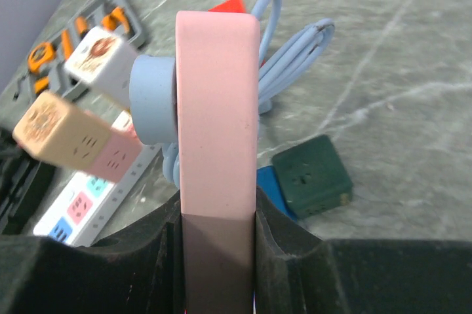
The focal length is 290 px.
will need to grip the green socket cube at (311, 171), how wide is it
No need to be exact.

About 57mm

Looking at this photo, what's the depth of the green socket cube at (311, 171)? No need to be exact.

About 246mm

